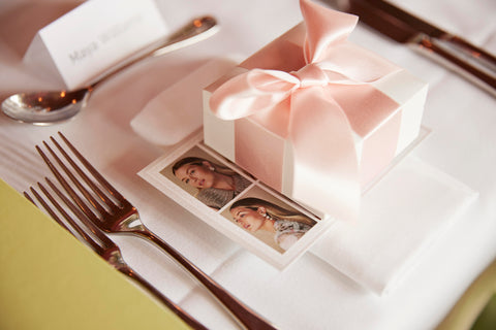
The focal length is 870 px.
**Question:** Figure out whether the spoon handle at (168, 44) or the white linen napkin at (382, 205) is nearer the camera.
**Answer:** white linen napkin

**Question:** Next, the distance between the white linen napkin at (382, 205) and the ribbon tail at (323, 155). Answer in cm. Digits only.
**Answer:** 5.6

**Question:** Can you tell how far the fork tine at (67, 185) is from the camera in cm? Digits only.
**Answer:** 50.4

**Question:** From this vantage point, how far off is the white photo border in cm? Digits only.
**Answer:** 48.3

